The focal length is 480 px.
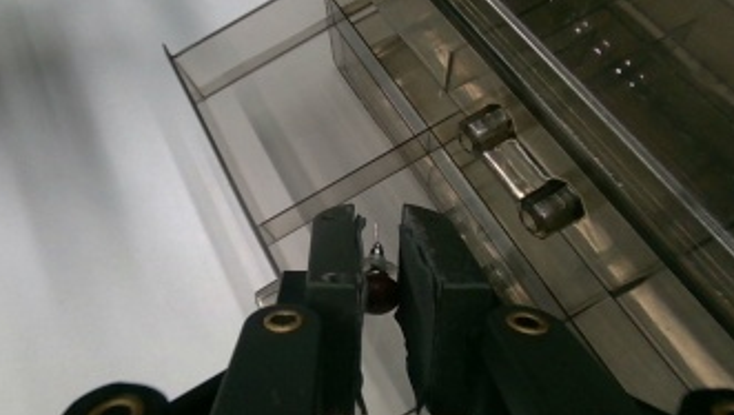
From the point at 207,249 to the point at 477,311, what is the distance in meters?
0.16

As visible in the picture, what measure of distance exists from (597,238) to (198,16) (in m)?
0.24

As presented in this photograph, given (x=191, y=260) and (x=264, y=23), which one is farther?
(x=191, y=260)

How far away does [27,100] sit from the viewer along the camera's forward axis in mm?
250

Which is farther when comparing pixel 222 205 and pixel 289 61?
pixel 289 61

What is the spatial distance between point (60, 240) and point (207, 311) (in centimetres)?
8.4

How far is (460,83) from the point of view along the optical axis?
0.452ft

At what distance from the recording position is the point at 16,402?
0.621 feet

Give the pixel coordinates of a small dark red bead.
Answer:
(380, 289)

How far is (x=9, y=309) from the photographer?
205 mm

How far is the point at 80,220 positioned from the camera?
220 millimetres

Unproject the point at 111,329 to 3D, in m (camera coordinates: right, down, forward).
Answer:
(-0.110, 0.053, 0.199)

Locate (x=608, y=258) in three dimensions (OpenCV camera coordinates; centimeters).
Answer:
(5.5, 1.2, 11.5)

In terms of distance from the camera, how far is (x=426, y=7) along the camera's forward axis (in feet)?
0.43

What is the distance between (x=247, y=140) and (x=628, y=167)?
173mm

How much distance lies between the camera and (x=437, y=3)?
126 mm

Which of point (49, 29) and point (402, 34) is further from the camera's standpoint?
point (49, 29)

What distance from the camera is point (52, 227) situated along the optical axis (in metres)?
0.22
